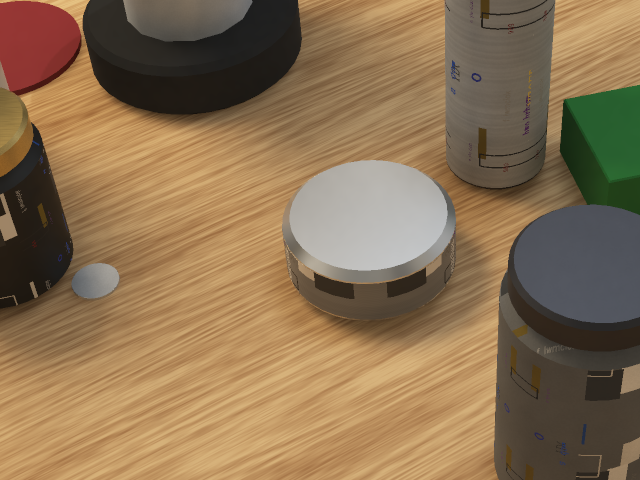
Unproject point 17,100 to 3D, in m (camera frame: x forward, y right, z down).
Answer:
(0.617, -0.143, -0.066)

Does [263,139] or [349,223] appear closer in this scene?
[349,223]

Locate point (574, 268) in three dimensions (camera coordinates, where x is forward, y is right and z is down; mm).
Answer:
(472, 92, 10)

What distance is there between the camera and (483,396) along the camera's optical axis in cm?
59.5

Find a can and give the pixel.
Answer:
[370,240]

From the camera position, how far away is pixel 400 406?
595 millimetres

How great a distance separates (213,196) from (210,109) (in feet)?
0.223

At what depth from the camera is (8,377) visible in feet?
2.049

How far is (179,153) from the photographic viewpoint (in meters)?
0.730

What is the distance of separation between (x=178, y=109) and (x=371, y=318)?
0.196m

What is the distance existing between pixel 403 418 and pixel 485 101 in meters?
0.165

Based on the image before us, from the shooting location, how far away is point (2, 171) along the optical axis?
0.599 meters

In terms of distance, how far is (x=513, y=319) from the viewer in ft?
1.576

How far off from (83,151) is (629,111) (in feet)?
0.986

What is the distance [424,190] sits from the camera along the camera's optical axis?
64.3 centimetres

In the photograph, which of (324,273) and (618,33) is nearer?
(324,273)

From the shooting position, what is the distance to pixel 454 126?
2.203 feet

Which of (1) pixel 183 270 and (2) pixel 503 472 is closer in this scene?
(2) pixel 503 472
